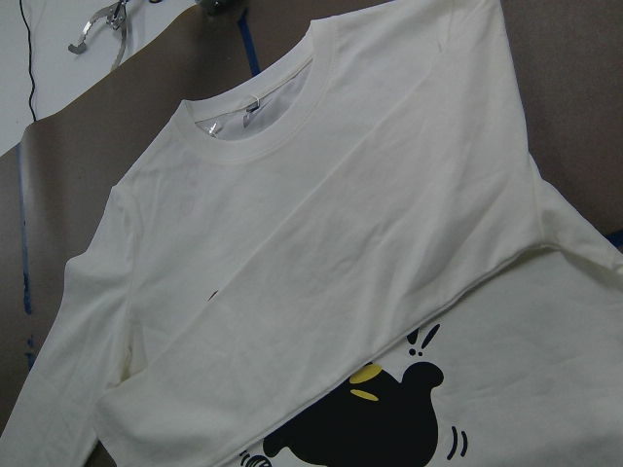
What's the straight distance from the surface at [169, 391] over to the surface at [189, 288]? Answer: In the real scene, the surface at [169, 391] and the surface at [189, 288] are separated by 100 mm, point to point.
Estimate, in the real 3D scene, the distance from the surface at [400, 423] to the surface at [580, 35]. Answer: Between the surface at [400, 423] and the surface at [580, 35], the distance is 311 mm.
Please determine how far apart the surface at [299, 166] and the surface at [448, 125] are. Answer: The real-world distance between the surface at [299, 166] and the surface at [448, 125] is approximately 136 mm.
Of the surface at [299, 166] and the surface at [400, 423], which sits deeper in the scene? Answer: Of the surface at [299, 166] and the surface at [400, 423], the one with the larger depth is the surface at [299, 166].
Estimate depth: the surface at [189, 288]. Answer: The surface at [189, 288] lies at roughly 449 mm from the camera.
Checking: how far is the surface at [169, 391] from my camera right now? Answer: Along the camera's viewing axis, the surface at [169, 391] is 434 mm out.
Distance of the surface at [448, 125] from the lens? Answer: Looking through the camera, the surface at [448, 125] is about 356 mm away.
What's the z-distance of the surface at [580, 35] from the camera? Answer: The camera sees the surface at [580, 35] at a depth of 323 mm.
